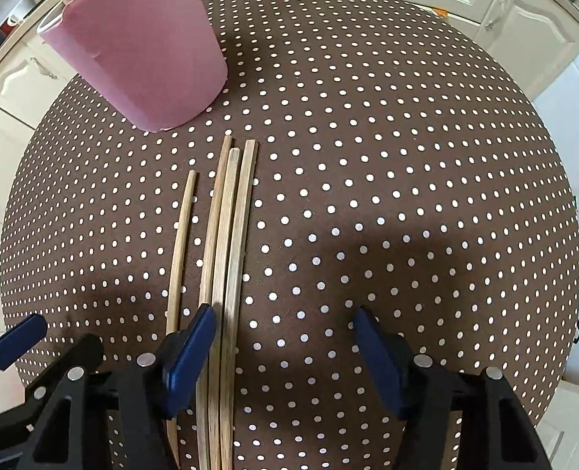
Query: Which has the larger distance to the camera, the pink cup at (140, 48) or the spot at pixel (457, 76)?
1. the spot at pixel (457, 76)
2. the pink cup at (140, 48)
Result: 1
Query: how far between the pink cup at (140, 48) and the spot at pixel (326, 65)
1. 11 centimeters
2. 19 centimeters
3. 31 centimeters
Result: 1
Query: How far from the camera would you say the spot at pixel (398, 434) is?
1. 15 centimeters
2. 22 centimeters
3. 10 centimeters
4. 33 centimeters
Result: 3
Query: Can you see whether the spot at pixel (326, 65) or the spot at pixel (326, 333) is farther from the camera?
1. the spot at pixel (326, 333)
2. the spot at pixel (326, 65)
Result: 2
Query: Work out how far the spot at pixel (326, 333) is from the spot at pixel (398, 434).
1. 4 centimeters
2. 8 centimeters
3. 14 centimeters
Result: 2
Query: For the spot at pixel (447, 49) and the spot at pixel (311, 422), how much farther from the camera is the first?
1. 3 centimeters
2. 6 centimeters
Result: 1
